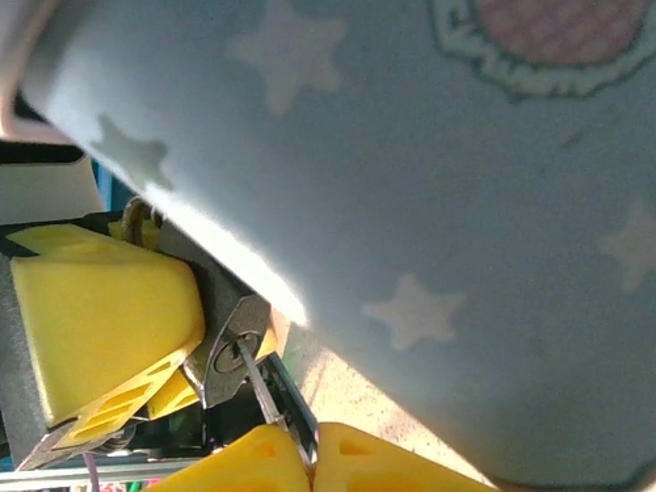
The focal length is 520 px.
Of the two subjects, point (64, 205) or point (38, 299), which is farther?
point (64, 205)

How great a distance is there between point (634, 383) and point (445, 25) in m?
0.033

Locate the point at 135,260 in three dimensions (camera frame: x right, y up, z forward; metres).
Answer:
(-0.039, -0.003, 0.101)

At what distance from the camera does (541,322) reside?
0.042 metres

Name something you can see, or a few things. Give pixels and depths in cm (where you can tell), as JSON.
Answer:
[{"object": "tin box", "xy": [475, 175], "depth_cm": 4.1}, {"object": "padlock", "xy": [228, 353], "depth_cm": 10.5}, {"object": "key", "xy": [261, 395]}]

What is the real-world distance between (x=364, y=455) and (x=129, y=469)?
0.438 meters

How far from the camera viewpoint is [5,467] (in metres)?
0.689

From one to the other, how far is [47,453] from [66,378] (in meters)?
0.030

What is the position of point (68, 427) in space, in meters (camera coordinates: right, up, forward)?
(-0.052, -0.036, 0.099)

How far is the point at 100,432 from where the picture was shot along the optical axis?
113 millimetres

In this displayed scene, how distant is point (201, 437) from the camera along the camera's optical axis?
0.459 meters

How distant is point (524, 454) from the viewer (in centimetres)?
4.7

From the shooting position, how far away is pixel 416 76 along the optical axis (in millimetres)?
39

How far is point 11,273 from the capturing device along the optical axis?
0.098 metres

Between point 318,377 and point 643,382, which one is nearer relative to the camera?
point 643,382

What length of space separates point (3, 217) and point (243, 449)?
123mm

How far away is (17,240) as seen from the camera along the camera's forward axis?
0.117m

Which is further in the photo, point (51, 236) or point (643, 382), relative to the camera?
point (51, 236)
